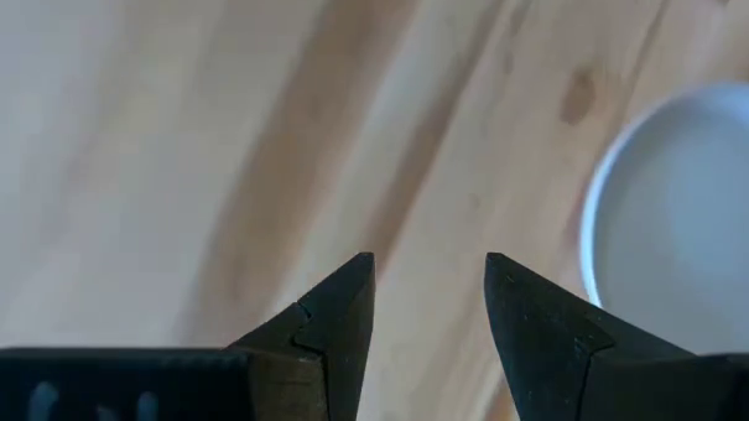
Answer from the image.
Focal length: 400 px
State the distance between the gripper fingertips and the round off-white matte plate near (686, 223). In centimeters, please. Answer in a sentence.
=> The round off-white matte plate near (686, 223) sits 22.2 centimeters from the gripper's fingertips.
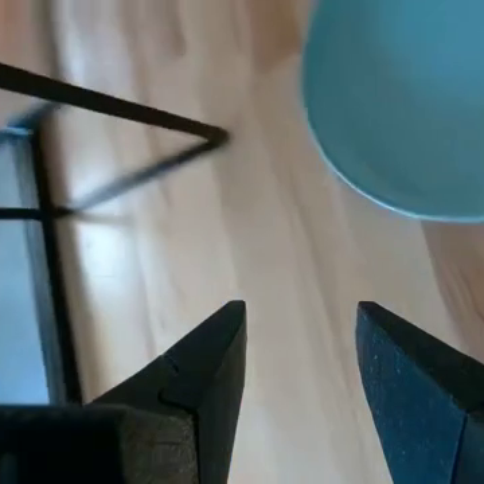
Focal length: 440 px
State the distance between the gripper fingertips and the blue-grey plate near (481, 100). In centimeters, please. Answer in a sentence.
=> The blue-grey plate near (481, 100) sits 19.5 centimeters from the gripper's fingertips.
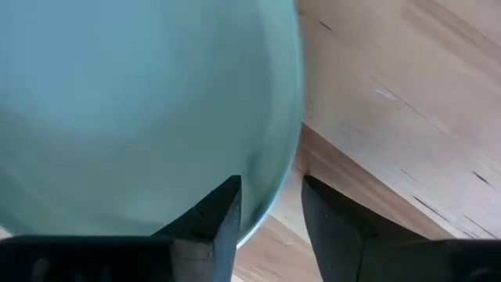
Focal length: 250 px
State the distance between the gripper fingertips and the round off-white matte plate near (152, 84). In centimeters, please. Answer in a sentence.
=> The round off-white matte plate near (152, 84) sits 6.8 centimeters from the gripper's fingertips.
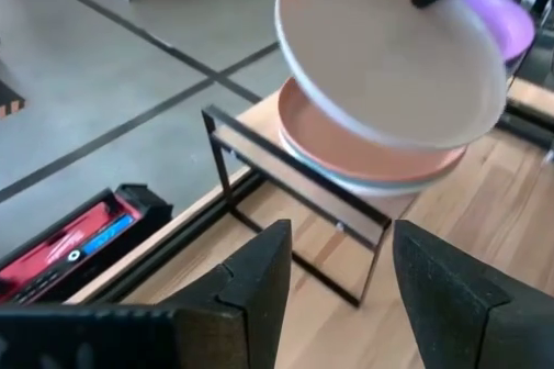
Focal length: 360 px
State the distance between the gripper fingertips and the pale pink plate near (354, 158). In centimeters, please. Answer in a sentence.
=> The pale pink plate near (354, 158) sits 21.6 centimeters from the gripper's fingertips.
